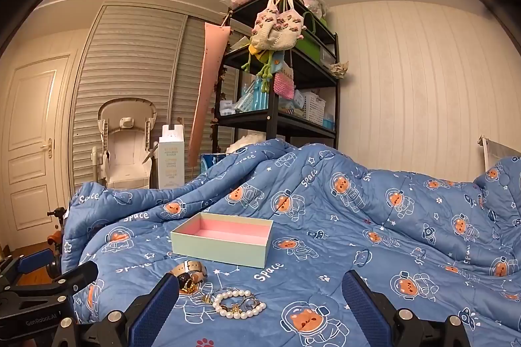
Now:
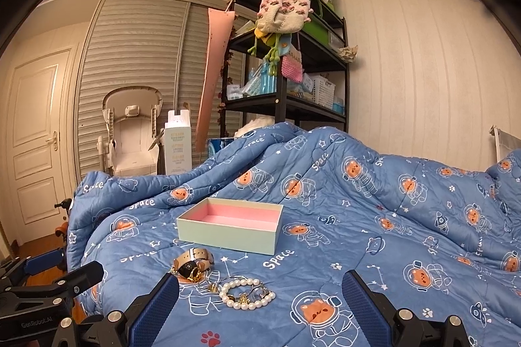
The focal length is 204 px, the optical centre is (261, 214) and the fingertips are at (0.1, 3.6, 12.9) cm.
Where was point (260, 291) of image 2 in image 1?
[251, 302]
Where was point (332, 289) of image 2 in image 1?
[320, 299]
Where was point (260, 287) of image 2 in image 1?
[252, 298]
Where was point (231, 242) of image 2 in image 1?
[223, 255]
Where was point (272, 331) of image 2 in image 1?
[263, 338]
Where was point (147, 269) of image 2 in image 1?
[142, 281]
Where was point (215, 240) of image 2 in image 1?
[208, 253]
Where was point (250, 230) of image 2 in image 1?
[241, 244]
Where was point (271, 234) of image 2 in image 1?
[262, 248]
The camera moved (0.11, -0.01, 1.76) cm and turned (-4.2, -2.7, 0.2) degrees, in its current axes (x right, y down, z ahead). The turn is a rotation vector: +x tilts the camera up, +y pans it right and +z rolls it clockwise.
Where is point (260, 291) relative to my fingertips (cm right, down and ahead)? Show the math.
Same point in image 1: (251, 302)
Lens distortion: small
Corrected for the turn = (251, 302) rotated by (4.2, 2.7, -0.2) degrees = (261, 285)
Disparity in y = 285 − 291 = -6 px, too small to triangulate
Depth by eye ≈ 27.5 cm
Right of the camera ≈ -0.2 cm
Down from the camera ≈ 10.9 cm
From the fingertips = (right, down, depth) − fingertips = (-0.2, 10.9, 27.5) − (0.1, 3.6, 12.9) = (-0.3, 7.3, 14.6) cm
Is that point where the fingertips would close? no
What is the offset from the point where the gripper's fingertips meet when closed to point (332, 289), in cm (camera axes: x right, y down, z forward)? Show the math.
Same point in image 1: (320, 299)
Lens distortion: small
Corrected for the turn = (320, 299) rotated by (4.2, 2.7, -0.2) degrees = (329, 283)
Disparity in y = 283 − 289 = -6 px, too small to triangulate
Depth by eye ≈ 28.4 cm
Right of the camera ≈ 10.9 cm
Down from the camera ≈ 11.4 cm
From the fingertips = (right, down, depth) − fingertips = (10.9, 11.4, 28.4) − (0.1, 3.6, 12.9) = (10.8, 7.8, 15.5) cm
Is that point where the fingertips would close? no
